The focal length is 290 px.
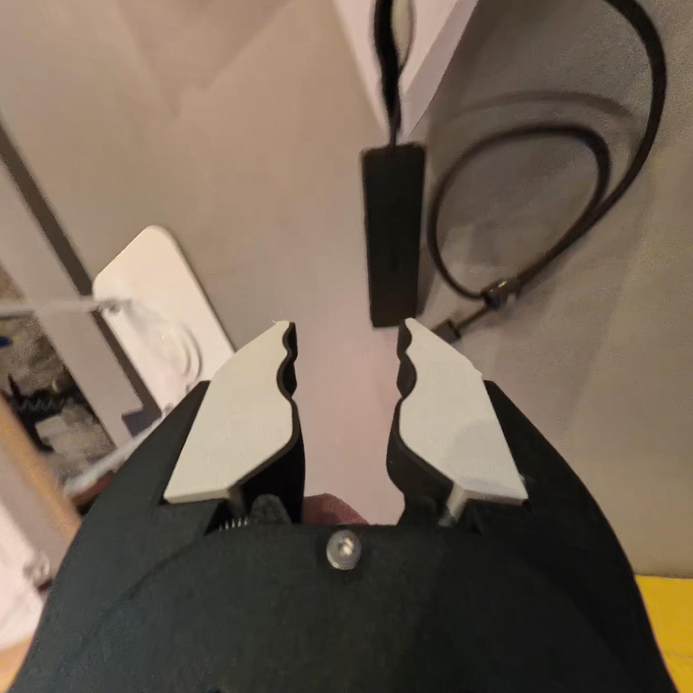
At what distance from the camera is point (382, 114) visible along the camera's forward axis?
13.3 centimetres

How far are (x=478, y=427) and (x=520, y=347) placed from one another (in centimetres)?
14.4

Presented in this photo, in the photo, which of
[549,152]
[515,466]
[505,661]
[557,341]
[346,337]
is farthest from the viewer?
[346,337]

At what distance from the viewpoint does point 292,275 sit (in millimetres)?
241

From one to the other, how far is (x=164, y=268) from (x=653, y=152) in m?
0.36

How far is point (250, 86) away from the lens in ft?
0.66

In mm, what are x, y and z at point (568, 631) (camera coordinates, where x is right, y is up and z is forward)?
(31, -40, 40)

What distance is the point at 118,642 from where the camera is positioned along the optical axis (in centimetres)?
4.0

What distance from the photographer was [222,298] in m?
0.28

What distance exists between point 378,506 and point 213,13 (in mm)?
413

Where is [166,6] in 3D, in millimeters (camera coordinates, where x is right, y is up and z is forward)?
(-126, 238, 204)

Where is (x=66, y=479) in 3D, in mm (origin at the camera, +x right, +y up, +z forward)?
(-2567, -1218, 2670)

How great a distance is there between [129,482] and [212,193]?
248 millimetres

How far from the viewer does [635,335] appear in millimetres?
167

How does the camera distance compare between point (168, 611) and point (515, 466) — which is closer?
point (168, 611)

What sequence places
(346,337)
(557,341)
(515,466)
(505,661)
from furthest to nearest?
(346,337)
(557,341)
(515,466)
(505,661)

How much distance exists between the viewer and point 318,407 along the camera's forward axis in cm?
27.9

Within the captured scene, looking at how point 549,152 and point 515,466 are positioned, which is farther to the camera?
point 549,152

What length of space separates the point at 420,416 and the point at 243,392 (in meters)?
0.05

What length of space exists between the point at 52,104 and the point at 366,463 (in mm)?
453

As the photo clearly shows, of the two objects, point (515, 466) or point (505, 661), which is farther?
point (515, 466)

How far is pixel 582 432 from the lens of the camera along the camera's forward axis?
0.641 ft

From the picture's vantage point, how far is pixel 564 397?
0.632 ft
